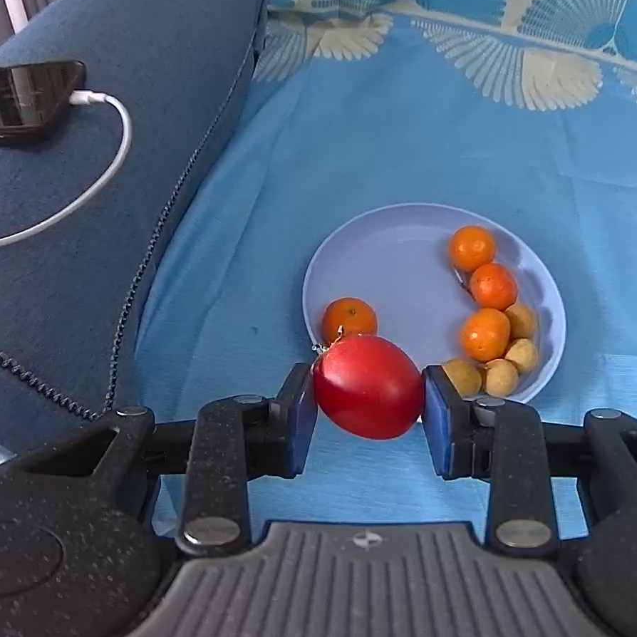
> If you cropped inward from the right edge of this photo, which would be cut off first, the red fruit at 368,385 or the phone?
the red fruit
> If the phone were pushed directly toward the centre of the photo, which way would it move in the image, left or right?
right
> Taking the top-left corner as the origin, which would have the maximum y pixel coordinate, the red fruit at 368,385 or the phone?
the red fruit
